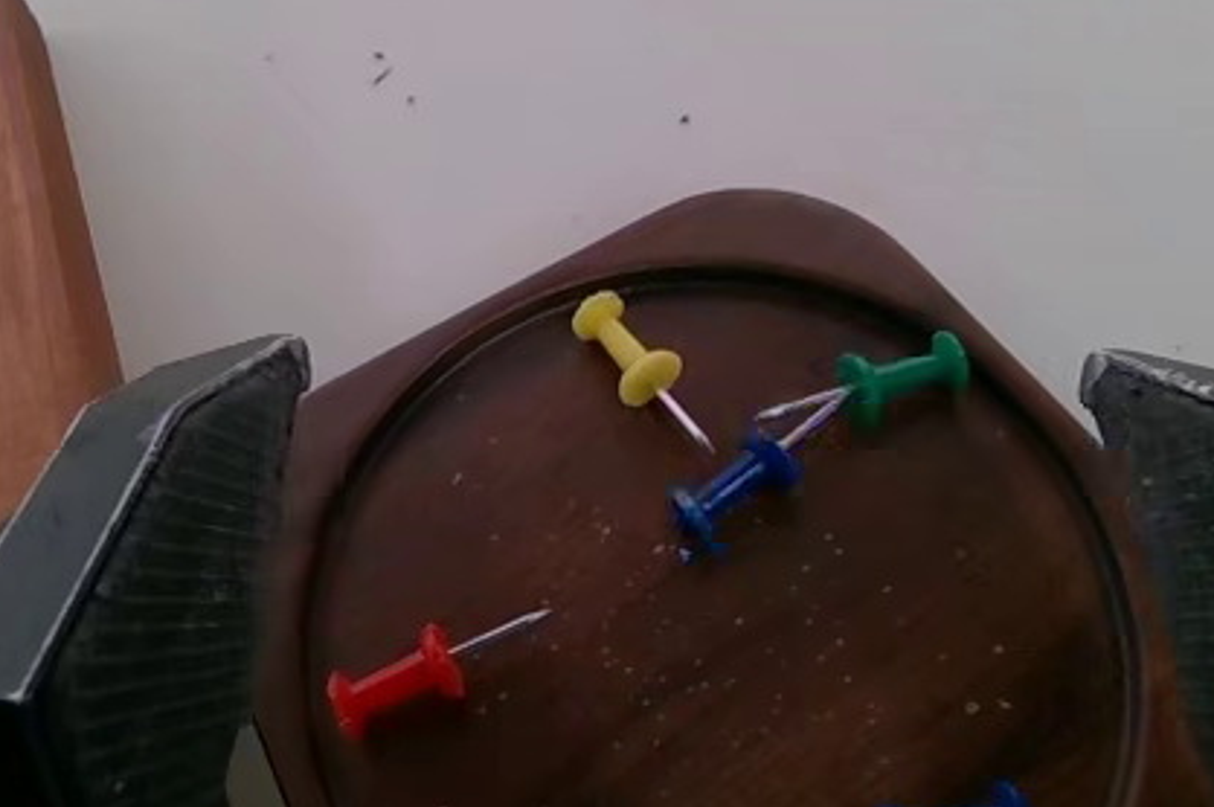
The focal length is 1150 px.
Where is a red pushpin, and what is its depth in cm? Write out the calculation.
Pixel: (425, 672)
Edges: (333, 704), (535, 624)
Apparent span = √((535 - 333)² + (704 - 624)²) = 217 px
Physical span ≈ 2.4 cm
Depth = focal length · physical span / apparent span = 1150 · 2.4 / 217 = 12.7 cm
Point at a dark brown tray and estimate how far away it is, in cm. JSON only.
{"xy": [916, 631], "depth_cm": 12.5}
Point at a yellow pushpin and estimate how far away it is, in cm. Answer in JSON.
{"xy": [652, 370], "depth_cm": 14.4}
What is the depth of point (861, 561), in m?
0.131
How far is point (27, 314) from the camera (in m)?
0.148
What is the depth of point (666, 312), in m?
0.151
